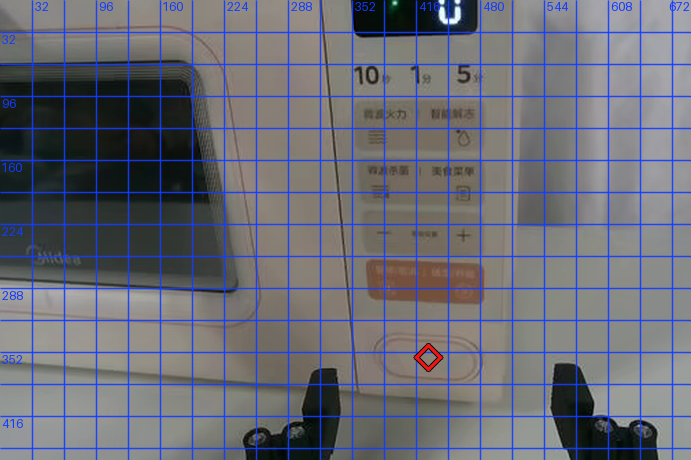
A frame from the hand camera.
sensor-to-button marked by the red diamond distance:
0.289 m
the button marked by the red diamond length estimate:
0.058 m
